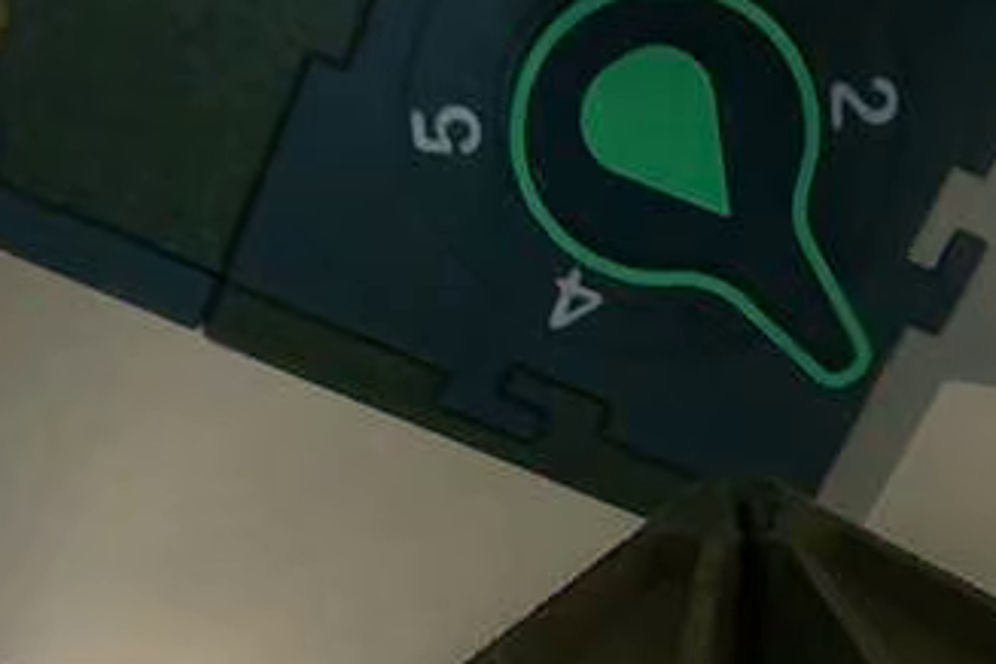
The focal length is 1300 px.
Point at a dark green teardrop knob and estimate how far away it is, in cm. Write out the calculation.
Pixel: (653, 150)
Opposite edges: (540, 226), (817, 165)
Span in pixels = sqrt((817 - 540)^2 + (226 - 165)^2) = 284 px
Actual span ≈ 3.9 cm
Depth = focal length * actual span / span in pixels = 1300 * 3.9 / 284 = 17.9 cm
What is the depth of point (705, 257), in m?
0.18
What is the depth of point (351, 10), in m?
0.19
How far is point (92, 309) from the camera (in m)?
0.29
